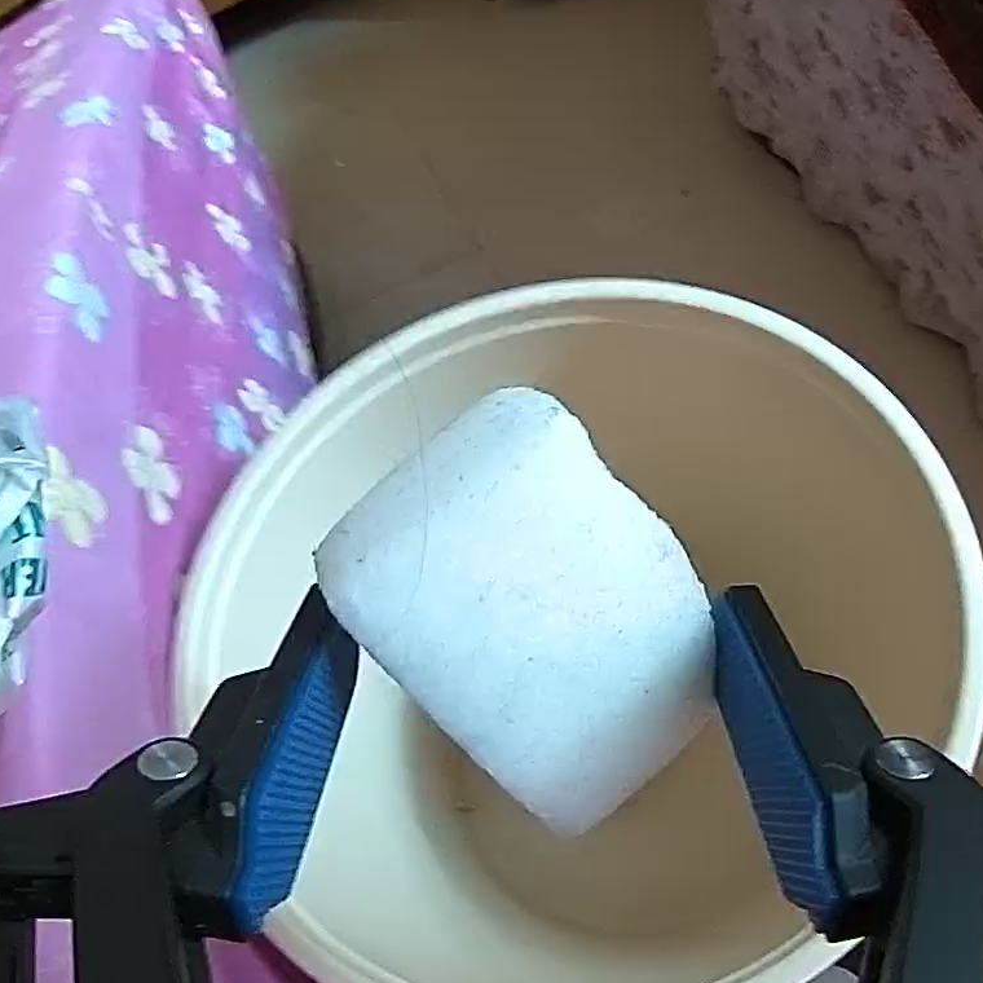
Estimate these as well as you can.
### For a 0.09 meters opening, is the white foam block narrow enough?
Yes.

